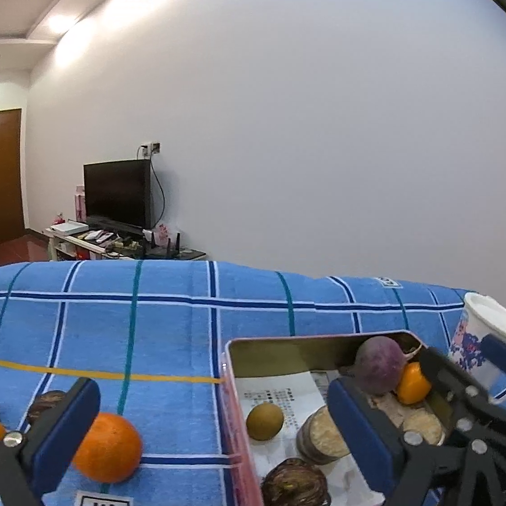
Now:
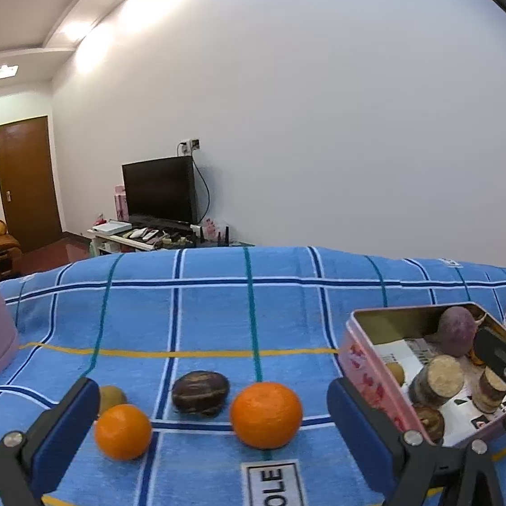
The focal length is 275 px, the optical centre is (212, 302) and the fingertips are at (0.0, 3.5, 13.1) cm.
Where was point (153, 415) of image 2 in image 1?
[17, 428]
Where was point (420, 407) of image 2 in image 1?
[294, 465]
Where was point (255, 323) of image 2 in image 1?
[133, 344]
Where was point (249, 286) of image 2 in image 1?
[133, 303]
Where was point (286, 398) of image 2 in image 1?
[122, 433]
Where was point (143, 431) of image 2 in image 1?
out of view
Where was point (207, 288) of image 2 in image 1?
[92, 304]
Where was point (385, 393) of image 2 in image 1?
[238, 446]
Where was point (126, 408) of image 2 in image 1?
out of view
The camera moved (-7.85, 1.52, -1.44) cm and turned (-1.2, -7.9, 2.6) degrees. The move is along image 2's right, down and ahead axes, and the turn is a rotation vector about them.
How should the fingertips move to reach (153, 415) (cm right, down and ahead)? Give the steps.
Same point in image 1: (17, 428)
Lens distortion: too large to triangulate
Depth ≈ 19.1 cm
Right of the camera ≈ -4.5 cm
Down from the camera ≈ 8.5 cm
Offset = (right, down, depth) - fingertips = (-4.5, 8.5, 19.1) - (0.0, 3.5, 13.1) = (-4.5, 5.0, 6.0) cm
Between the fingers? no
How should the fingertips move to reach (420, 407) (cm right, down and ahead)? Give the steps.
Same point in image 1: (294, 465)
Lens distortion: too large to triangulate
Depth ≈ 14.5 cm
Right of the camera ≈ 14.9 cm
Down from the camera ≈ 7.6 cm
Offset = (right, down, depth) - fingertips = (14.9, 7.6, 14.5) - (0.0, 3.5, 13.1) = (14.9, 4.1, 1.4) cm
Between the fingers? no
